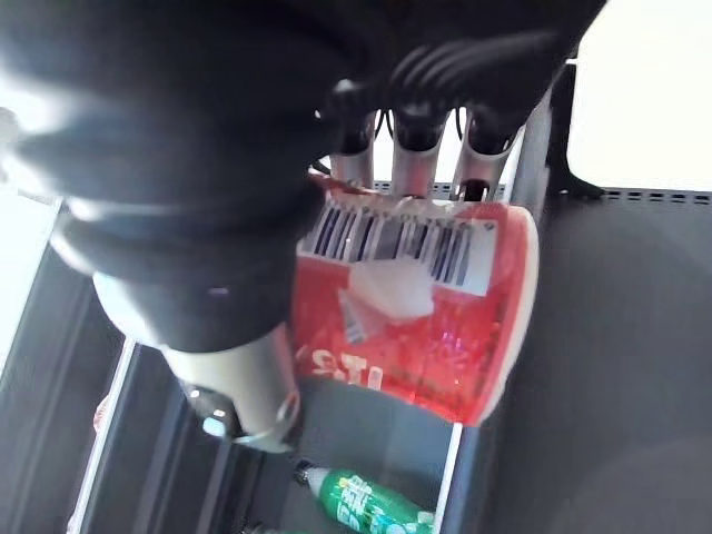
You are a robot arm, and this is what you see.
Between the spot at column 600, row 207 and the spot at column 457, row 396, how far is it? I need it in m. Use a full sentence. The 3D distance between the spot at column 457, row 396 and the spot at column 600, row 207 comes to 0.443 meters.
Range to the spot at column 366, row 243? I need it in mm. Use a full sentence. From the viewpoint of this photo, the spot at column 366, row 243 is 95 millimeters away.
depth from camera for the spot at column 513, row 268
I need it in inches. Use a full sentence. From where the picture was taken, the spot at column 513, row 268 is about 3.4 inches away.
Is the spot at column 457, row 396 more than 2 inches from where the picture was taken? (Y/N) Y.
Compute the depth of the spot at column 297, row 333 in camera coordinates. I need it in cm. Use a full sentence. From where the picture was taken, the spot at column 297, row 333 is about 9.5 centimeters away.
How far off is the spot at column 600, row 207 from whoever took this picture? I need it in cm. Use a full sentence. Seen from the camera, the spot at column 600, row 207 lies at a depth of 40.9 centimeters.
